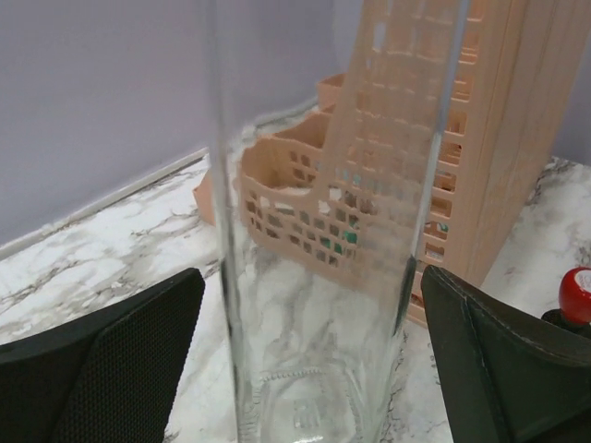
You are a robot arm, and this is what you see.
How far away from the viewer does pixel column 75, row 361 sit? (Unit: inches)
about 3.1 inches
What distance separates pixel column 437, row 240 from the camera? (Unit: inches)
about 10.9 inches
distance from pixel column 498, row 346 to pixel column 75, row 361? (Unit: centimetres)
about 8.5 centimetres
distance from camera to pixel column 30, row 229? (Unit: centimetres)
about 52.6 centimetres
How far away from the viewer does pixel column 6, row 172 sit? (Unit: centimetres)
about 48.6 centimetres
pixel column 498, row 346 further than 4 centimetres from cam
yes
